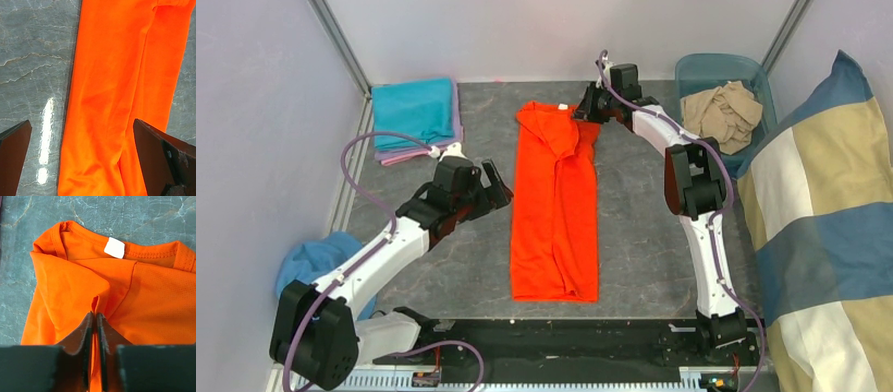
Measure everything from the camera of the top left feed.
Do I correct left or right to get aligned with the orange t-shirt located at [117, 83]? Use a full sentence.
Relative to the end effector, the orange t-shirt located at [117, 83] falls on the right.

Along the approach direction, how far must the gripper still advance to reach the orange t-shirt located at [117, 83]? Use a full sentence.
Along where the gripper points, the separation between its tips and the orange t-shirt located at [117, 83] is 11 centimeters.

